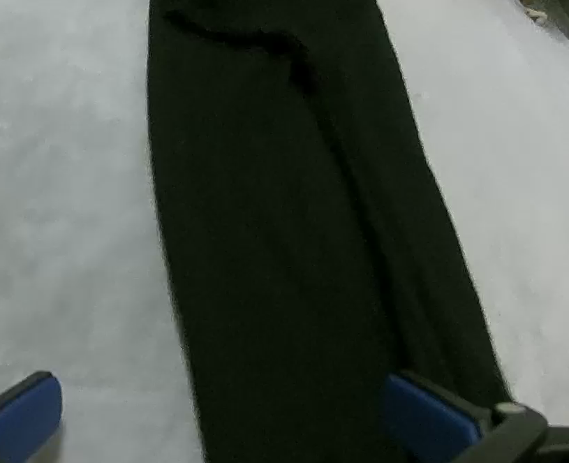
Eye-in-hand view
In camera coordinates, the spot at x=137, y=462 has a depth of 16.6 cm.
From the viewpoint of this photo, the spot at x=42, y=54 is 24.3 cm away.
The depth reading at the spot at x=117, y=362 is 18.3 cm.
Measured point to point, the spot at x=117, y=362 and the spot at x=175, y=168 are 9.7 cm apart.
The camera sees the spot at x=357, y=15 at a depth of 40.5 cm.
